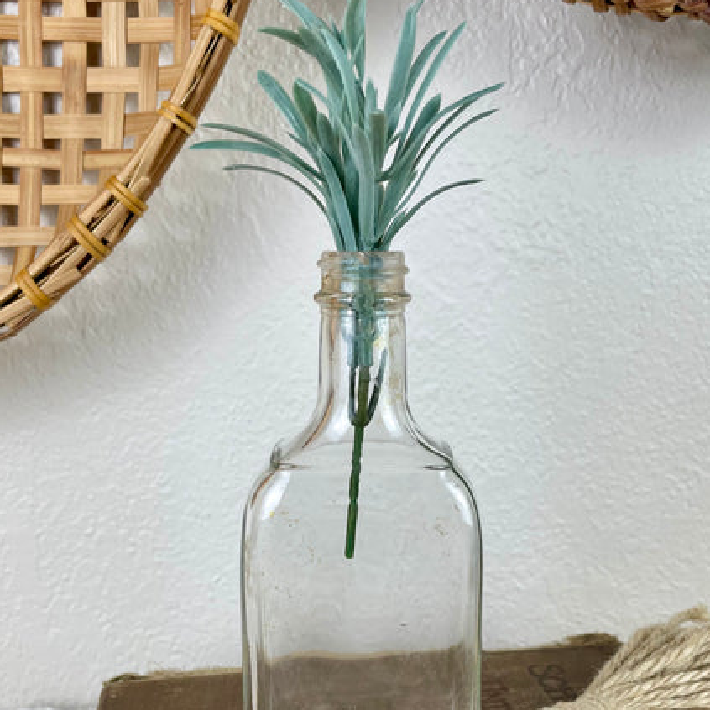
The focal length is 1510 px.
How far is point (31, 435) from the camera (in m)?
0.609
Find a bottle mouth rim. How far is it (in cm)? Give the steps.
Pixel: (365, 261)
Endpoints: (319, 259), (405, 262)
Apparent size = √((405 - 319)² + (262 - 259)²) = 86 px
True size ≈ 2.5 cm
Depth = focal length × true size / apparent size = 1510 × 2.5 / 86 = 43.9 cm
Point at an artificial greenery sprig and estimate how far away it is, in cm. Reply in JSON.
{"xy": [360, 148], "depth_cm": 43.0}
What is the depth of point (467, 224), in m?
0.602
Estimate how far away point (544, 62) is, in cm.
59.1
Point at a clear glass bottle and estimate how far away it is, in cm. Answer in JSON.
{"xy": [363, 589], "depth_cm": 48.3}
